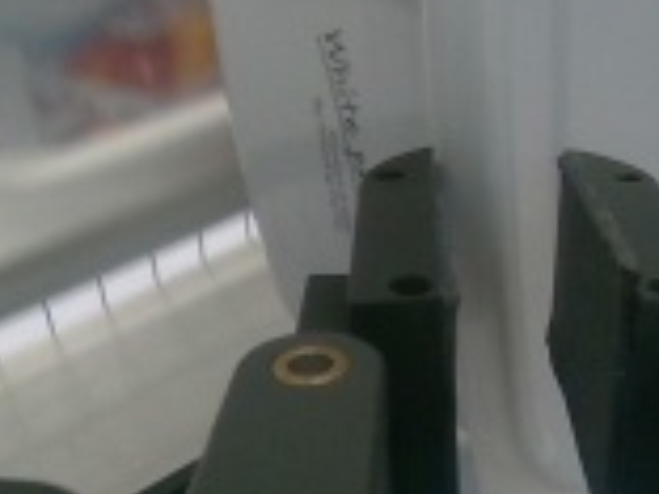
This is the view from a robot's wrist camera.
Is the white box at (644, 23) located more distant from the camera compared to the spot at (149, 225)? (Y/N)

N

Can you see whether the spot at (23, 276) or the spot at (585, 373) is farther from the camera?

spot at (23, 276)

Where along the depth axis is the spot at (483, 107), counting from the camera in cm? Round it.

11

